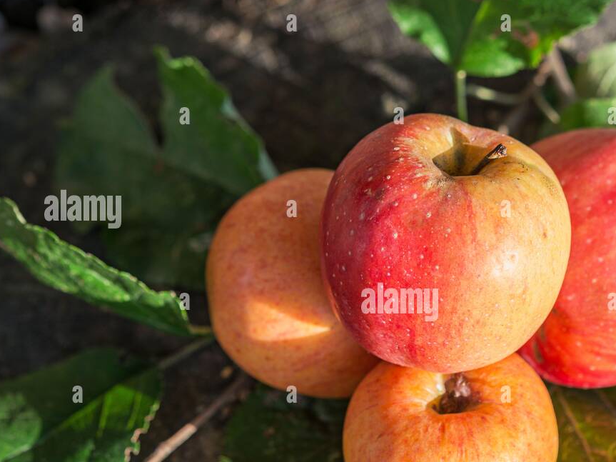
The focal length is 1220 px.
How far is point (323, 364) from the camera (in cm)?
37.3
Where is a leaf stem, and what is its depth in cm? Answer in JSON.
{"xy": [162, 455], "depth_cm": 39.9}
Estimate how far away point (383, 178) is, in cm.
32.6
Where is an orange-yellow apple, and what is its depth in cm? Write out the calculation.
Pixel: (442, 243)
Edge pixels: (424, 114), (461, 368)
Size in pixels = sqrt((461 - 424)^2 + (368 - 114)^2) = 257 px
Physical size ≈ 6.9 cm
Depth = focal length * physical size / size in pixels = 1220 * 6.9 / 257 = 32.8 cm
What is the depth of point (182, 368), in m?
0.427
